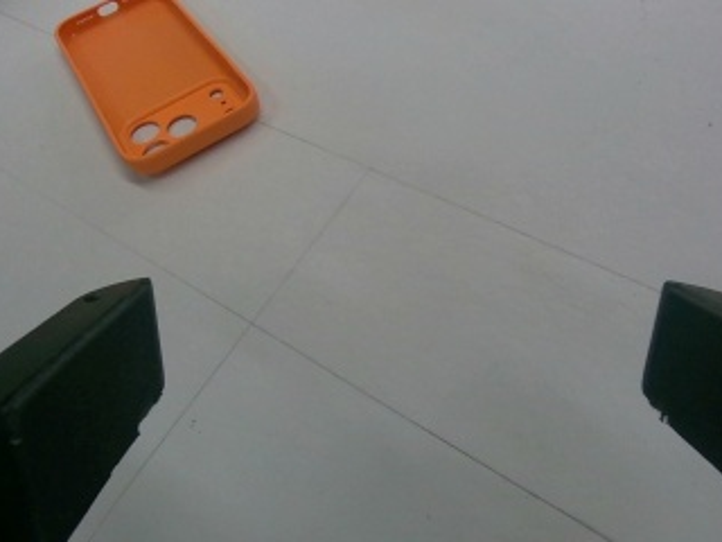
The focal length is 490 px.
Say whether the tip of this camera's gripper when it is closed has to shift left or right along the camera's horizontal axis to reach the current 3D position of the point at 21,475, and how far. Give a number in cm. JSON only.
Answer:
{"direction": "left", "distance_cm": 4.7}

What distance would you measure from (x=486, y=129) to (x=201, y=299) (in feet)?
0.512

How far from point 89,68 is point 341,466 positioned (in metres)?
0.274

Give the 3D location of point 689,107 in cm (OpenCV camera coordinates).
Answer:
(15.8, -7.9, 23.5)

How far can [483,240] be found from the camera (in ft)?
0.693

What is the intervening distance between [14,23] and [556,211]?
0.364 m

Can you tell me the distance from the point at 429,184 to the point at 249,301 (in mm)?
98

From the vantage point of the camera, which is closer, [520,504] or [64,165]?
[520,504]

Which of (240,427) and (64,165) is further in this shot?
(64,165)

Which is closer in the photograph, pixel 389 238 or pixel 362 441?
pixel 362 441

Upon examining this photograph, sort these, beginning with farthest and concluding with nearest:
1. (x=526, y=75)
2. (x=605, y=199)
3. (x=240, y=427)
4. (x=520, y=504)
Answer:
(x=526, y=75) → (x=605, y=199) → (x=240, y=427) → (x=520, y=504)

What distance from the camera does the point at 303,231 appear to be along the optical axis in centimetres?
22.2

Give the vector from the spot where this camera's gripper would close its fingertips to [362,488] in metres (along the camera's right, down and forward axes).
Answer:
(-0.007, 0.069, 0.057)

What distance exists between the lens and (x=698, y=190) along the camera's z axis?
0.213 meters

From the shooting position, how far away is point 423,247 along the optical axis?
0.212 m

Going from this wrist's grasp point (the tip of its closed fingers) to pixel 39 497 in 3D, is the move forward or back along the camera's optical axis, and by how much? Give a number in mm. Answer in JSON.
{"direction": "back", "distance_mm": 53}

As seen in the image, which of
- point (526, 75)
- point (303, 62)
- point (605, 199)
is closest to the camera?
point (605, 199)

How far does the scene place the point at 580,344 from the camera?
186 millimetres

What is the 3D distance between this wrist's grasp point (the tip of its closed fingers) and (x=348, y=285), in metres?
0.096

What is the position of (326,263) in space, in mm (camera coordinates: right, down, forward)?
(-15, -3, 213)

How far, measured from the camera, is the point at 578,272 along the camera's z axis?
0.655 ft

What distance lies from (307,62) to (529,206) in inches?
5.91

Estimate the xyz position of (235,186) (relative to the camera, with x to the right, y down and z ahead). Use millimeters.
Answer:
(-61, -41, 239)

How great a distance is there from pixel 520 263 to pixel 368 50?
6.08 inches

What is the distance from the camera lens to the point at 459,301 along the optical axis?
0.199 metres

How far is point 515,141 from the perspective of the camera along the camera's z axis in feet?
0.772

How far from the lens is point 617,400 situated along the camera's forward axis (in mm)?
175
